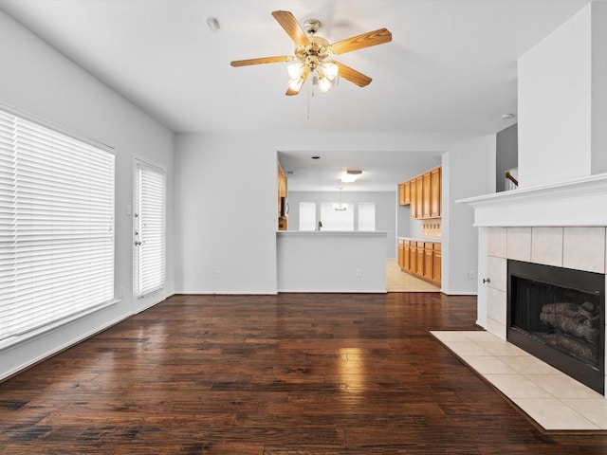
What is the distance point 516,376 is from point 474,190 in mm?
3725

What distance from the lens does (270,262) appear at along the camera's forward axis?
5426mm

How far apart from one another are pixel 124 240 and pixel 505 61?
451 centimetres

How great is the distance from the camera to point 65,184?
2.99 m

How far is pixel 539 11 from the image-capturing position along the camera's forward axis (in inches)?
92.5

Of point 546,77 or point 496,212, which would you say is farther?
point 496,212

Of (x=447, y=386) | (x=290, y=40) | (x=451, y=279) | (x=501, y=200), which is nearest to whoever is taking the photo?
(x=447, y=386)

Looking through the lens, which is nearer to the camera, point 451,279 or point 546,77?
point 546,77

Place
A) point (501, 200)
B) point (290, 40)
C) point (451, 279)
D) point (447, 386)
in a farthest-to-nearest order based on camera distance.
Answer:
point (451, 279)
point (501, 200)
point (290, 40)
point (447, 386)

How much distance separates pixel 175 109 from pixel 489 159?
4.96m

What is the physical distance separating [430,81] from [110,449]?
4010 mm

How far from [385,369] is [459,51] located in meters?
2.80

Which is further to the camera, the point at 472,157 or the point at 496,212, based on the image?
the point at 472,157

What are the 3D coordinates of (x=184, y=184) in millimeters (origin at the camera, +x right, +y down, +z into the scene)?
(-1988, -721, 5395)

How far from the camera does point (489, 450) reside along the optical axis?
1624mm

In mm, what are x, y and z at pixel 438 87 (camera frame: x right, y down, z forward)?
(1519, -1572, 3631)

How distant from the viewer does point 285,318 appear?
397 centimetres

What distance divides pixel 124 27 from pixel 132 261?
8.71 ft

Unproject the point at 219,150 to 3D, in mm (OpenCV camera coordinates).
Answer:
(-1403, -1292, 5398)

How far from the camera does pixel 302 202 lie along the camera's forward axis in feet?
40.5

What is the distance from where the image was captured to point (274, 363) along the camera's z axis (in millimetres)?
2650

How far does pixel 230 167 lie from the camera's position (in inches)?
212

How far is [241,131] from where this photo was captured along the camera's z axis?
5.24 metres
